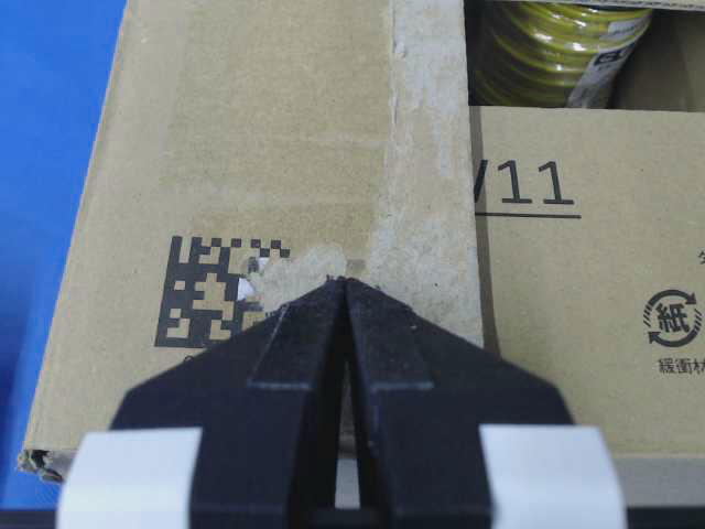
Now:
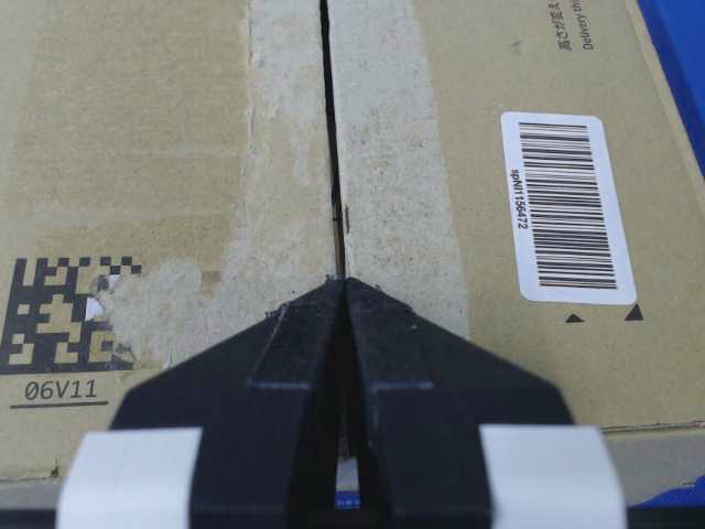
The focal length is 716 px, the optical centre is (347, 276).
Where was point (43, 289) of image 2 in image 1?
[198, 267]
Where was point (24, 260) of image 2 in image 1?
[180, 238]
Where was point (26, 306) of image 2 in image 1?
[182, 283]
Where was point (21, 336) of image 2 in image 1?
[178, 311]
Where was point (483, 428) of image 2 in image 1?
on the gripper
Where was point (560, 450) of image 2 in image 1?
on the gripper
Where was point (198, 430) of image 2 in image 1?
on the gripper
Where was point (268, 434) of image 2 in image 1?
on the gripper
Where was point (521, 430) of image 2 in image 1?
on the gripper
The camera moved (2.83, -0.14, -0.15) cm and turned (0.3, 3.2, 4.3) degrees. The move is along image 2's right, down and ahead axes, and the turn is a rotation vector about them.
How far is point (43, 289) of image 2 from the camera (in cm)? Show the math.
Match in image 1: (198, 267)
Lens distortion: small
With the camera's turn undone = (198, 267) rotated by (-0.3, -3.2, -4.3) degrees = (156, 284)
Shift in x = 156 - 43 = 113 px
Pixels from centre = 156 - 347 = -191 px
Depth = (focal length · move right - pixels from centre · move ahead) / shift = (716 · 2.83 - (-191) · (-0.15)) / 113 = (2026.28 - 28.65) / 113 = 1997.63 / 113 = 17.7 cm
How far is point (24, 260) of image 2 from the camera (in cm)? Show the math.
Match in image 1: (180, 238)
Lens distortion: small
With the camera's turn undone = (180, 238) rotated by (-0.3, -3.2, -4.3) degrees = (135, 256)
Shift in x = 135 - 24 = 111 px
Pixels from centre = 135 - 347 = -212 px
Depth = (focal length · move right - pixels from centre · move ahead) / shift = (716 · 2.83 - (-212) · (-0.15)) / 111 = (2026.28 - 31.8) / 111 = 1994.48 / 111 = 18.0 cm
